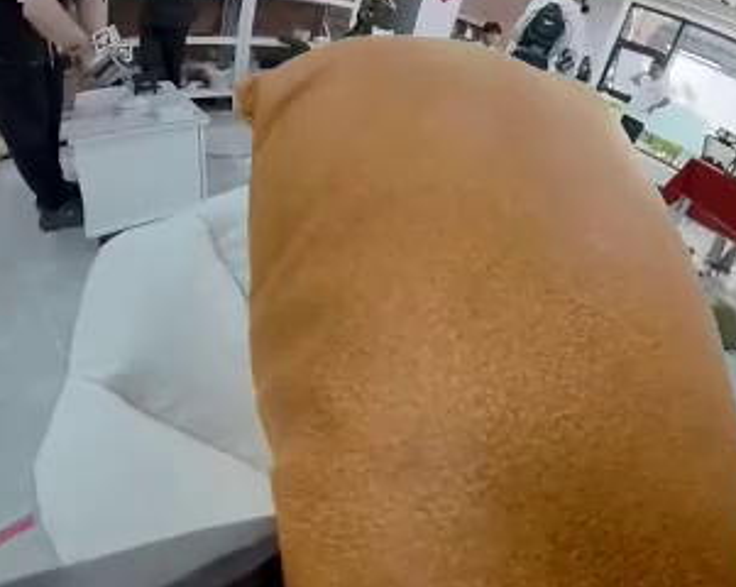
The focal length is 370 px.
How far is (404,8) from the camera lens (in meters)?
3.543

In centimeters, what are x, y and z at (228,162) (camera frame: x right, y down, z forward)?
(-81.0, -72.5, 218.6)

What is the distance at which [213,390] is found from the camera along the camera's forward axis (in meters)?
0.471

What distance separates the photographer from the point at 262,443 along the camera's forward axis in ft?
1.731

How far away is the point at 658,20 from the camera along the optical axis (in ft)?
12.038

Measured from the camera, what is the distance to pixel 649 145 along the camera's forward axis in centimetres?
425.4

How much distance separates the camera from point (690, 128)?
3699mm

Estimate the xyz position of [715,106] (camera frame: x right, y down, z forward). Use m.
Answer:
(4.425, -2.878, 3.335)

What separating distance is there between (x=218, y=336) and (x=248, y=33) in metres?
3.250

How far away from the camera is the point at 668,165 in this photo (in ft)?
13.126

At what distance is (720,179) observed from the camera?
1.200 m

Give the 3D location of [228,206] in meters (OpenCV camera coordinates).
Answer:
(-0.197, -0.119, 0.547)

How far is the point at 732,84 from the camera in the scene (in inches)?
120.45
